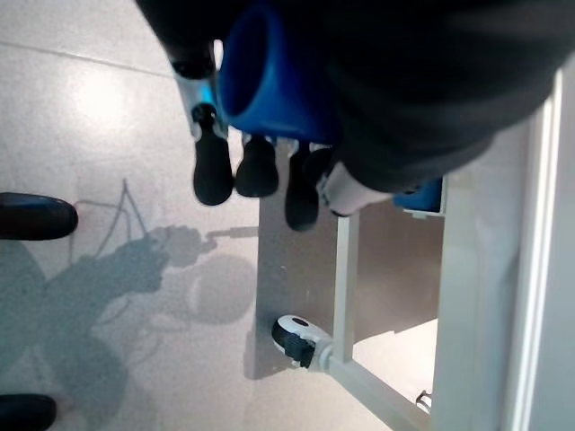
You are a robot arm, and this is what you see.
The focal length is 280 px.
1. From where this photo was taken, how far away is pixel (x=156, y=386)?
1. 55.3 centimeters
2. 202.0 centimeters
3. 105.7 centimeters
1
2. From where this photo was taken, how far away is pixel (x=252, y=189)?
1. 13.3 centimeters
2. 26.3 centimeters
1
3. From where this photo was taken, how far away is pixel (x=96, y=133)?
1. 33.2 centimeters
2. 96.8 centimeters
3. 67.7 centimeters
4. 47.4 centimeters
4
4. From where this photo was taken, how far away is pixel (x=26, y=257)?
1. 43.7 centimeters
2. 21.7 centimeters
1
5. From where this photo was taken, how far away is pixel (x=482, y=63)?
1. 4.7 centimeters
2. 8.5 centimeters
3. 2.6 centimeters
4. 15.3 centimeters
1
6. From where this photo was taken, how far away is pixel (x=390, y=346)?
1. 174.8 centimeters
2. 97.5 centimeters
2
